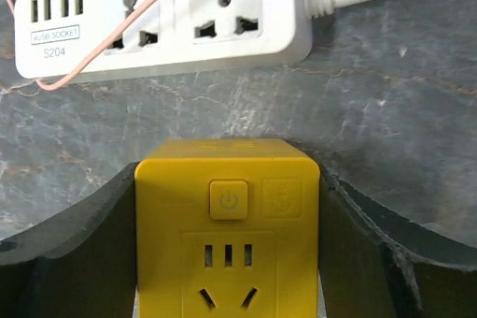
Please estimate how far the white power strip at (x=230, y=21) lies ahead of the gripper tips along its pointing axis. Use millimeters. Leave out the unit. 63
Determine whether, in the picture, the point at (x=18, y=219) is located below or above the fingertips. Below.
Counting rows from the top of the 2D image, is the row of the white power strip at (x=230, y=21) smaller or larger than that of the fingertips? Smaller.
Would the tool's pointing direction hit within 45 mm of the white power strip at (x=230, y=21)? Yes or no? Yes.
